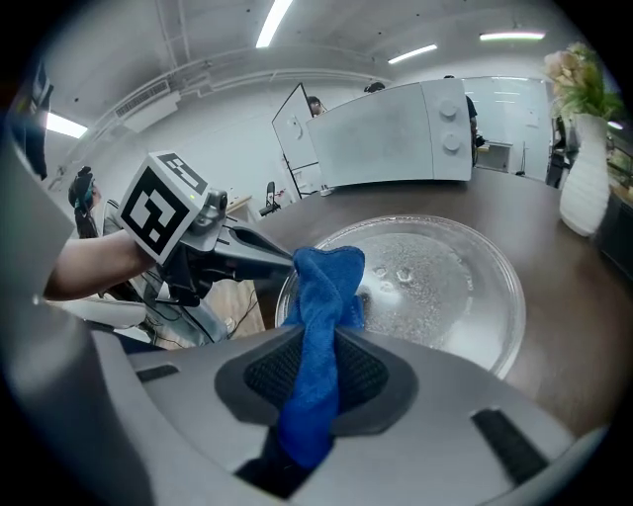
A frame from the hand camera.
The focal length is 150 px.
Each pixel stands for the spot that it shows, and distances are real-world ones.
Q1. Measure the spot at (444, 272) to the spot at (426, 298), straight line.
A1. Around 0.039 meters.

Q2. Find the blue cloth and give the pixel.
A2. (322, 283)

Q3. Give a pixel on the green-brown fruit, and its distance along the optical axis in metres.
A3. This photo doesn't show any green-brown fruit.

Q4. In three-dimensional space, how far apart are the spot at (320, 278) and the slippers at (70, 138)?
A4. I can't tell, because I don't see any slippers.

